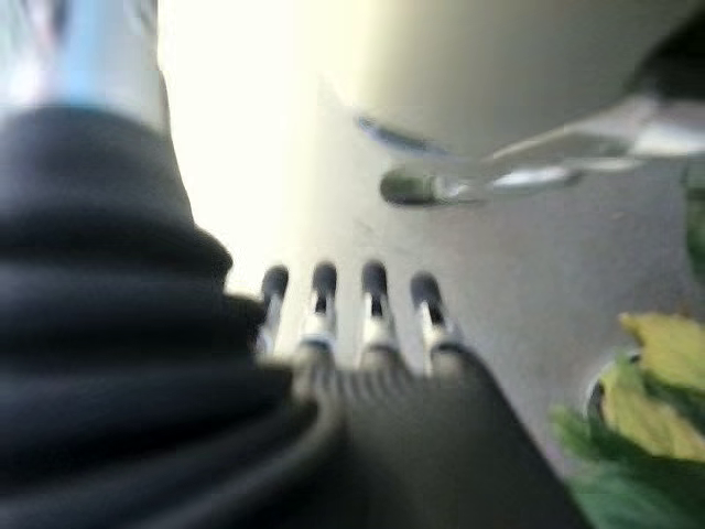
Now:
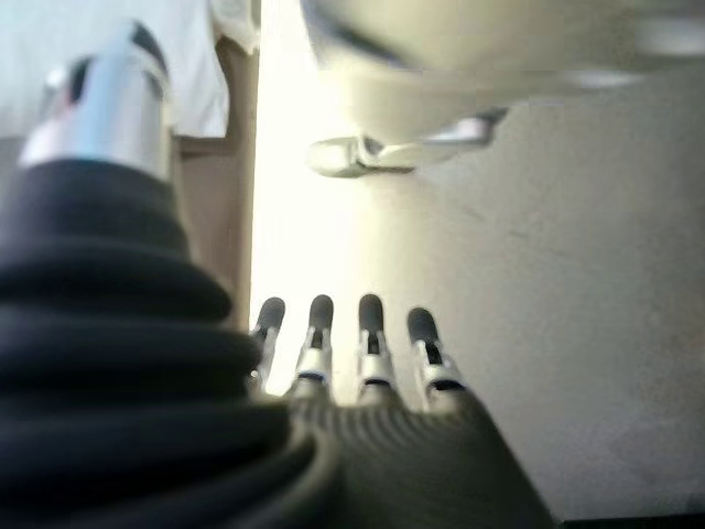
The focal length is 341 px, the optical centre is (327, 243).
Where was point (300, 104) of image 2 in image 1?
[233, 170]
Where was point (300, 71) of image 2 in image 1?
[237, 142]
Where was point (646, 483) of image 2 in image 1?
out of view
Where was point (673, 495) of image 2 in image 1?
out of view
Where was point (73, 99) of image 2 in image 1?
on the gripper
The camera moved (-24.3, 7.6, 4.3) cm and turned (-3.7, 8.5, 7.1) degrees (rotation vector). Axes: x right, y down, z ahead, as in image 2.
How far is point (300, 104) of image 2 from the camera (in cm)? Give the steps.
In image 1: (233, 170)
Lens distortion: small
Without the rotation = (233, 170) rotated by (3.7, -8.5, -7.1) degrees = (163, 158)
Parallax in x = 163 - 300 = -137 px
Pixels from centre = 163 - 327 = -164 px
Depth = (focal length · move right - pixels from centre · move ahead) / parallax = (341 · (-24.3) - (-164) · 4.3) / (-137) = (-8286.3 - (-705.2)) / (-137) = -7581.1 / (-137) = 55.3 cm
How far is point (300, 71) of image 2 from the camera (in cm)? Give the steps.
In image 1: (237, 142)
Lens distortion: small
Without the rotation = (237, 142) rotated by (3.7, -8.5, -7.1) degrees = (163, 127)
Parallax in x = 163 - 300 = -137 px
Pixels from centre = 163 - 327 = -164 px
Depth = (focal length · move right - pixels from centre · move ahead) / parallax = (341 · (-24.3) - (-164) · 4.3) / (-137) = (-8286.3 - (-705.2)) / (-137) = -7581.1 / (-137) = 55.3 cm
